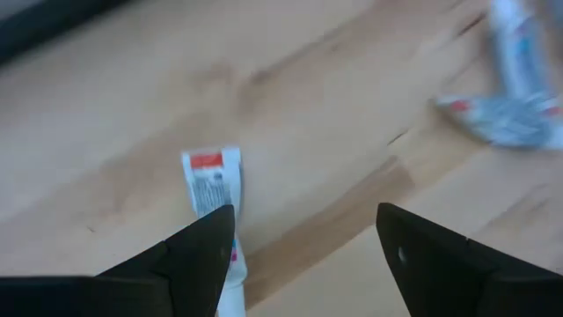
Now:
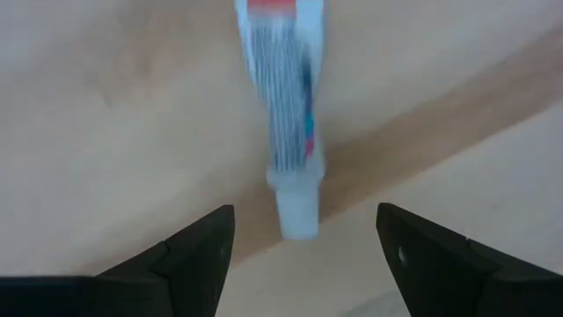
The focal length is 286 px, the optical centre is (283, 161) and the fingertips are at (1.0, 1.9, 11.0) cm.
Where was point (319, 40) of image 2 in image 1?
[238, 180]
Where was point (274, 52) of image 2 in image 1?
[208, 192]
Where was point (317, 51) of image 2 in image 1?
[236, 188]
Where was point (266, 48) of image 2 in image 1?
[203, 190]
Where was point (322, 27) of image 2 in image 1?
[239, 171]
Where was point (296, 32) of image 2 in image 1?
[222, 176]
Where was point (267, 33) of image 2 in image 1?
[203, 181]
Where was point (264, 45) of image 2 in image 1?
[201, 188]
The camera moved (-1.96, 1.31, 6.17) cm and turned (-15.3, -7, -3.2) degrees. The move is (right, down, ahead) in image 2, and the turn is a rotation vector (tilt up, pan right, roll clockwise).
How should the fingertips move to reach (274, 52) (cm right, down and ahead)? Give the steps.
Match in image 1: (208, 192)
Lens distortion: small
With the camera's turn undone = (208, 192) rotated by (15.3, 7, 3.2) degrees = (245, 112)
Disparity in y = 112 − 52 = 60 px
Pixels from centre = 112 − 161 = -49 px
Depth = (focal length × move down − pixels from centre × move ahead) / disparity = (286 × 1.31 − (-49) × 6.17) / 60 = (374.66 − (-302.33)) / 60 = 676.99 / 60 = 11.3 cm
Right of the camera = (x − centre x) × depth / focal length = (274 − 283) × 11.3 / 286 = -0.4 cm
Down from the camera = (y − centre y) × depth / focal length = (52 − 161) × 11.3 / 286 = -4.3 cm
From the fingertips = (right, down, depth) − fingertips = (-0.4, -4.3, 11.3) − (1.0, 1.9, 11.0) = (-1.4, -6.2, 0.3) cm
Between the fingers? no
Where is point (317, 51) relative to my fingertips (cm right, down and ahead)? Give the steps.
Match in image 1: (236, 188)
Lens distortion: small
With the camera's turn undone = (236, 188) rotated by (15.3, 7, 3.2) degrees = (272, 109)
Disparity in y = 109 − 51 = 58 px
Pixels from centre = 109 − 161 = -52 px
Depth = (focal length × move down − pixels from centre × move ahead) / disparity = (286 × 1.31 − (-52) × 6.17) / 58 = (374.66 − (-320.84)) / 58 = 695.5 / 58 = 12.0 cm
Right of the camera = (x − centre x) × depth / focal length = (317 − 283) × 12.0 / 286 = 1.4 cm
Down from the camera = (y − centre y) × depth / focal length = (51 − 161) × 12.0 / 286 = -4.6 cm
From the fingertips = (right, down, depth) − fingertips = (1.4, -4.6, 12.0) − (1.0, 1.9, 11.0) = (0.4, -6.5, 1.0) cm
Between the fingers? no
